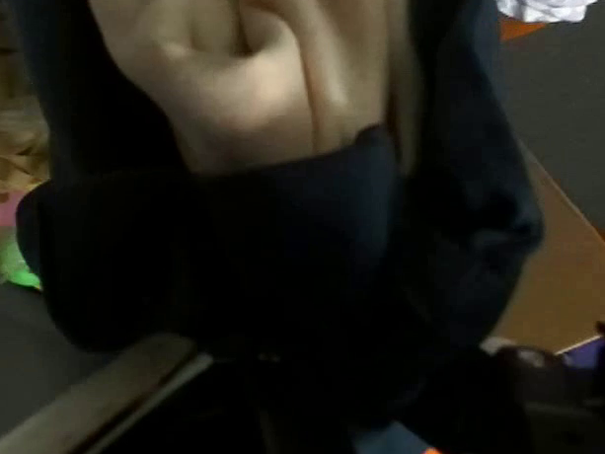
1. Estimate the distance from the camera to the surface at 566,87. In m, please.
Approximately 1.75 metres
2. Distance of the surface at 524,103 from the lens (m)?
Approximately 1.75 metres
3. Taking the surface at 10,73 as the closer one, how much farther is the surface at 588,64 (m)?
Approximately 1.28 metres
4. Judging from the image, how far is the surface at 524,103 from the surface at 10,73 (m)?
Approximately 1.49 metres
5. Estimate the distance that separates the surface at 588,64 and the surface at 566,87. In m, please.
Approximately 0.06 metres
